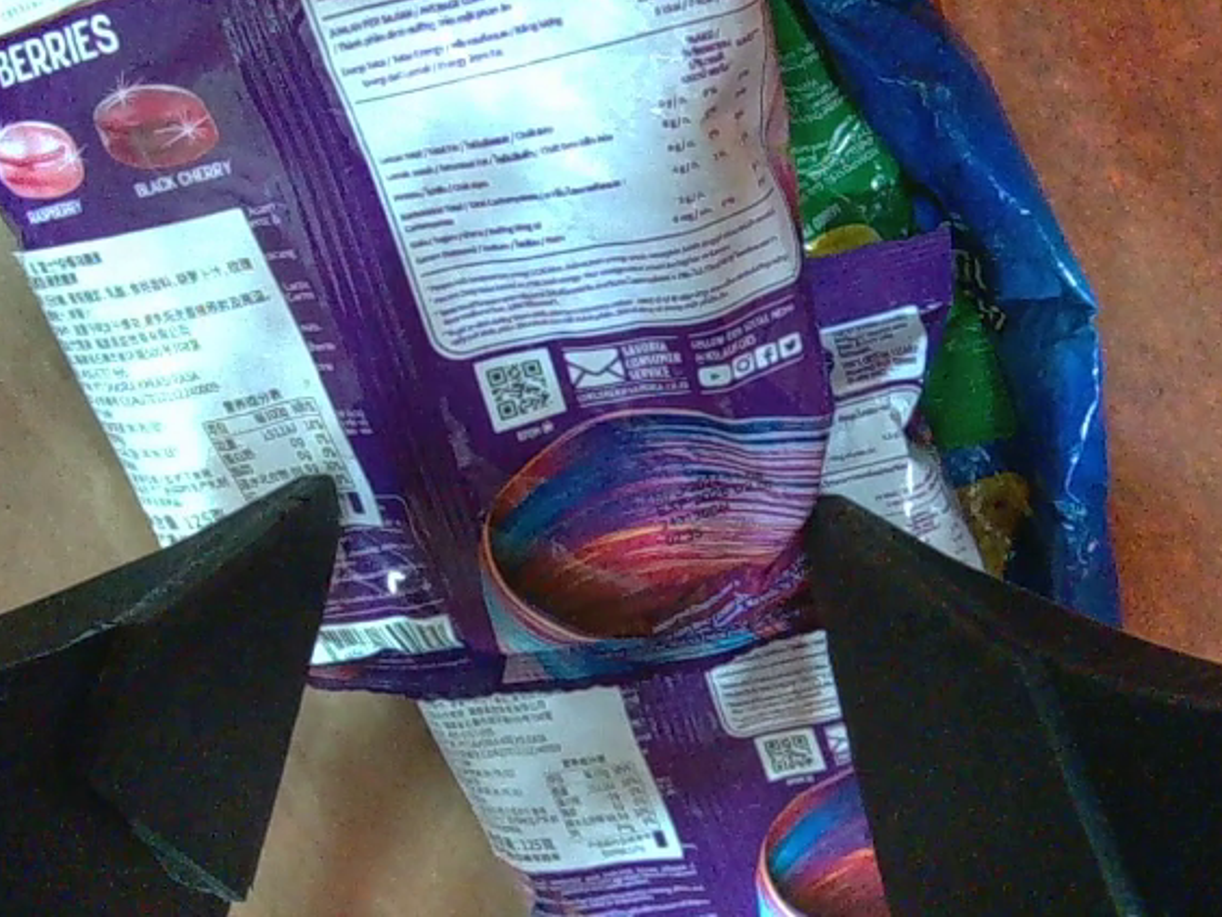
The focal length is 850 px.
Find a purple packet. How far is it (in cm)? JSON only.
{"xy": [391, 181], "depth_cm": 11.3}
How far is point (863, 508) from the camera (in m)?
0.137
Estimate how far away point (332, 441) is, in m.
0.134
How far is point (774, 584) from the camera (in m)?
0.142
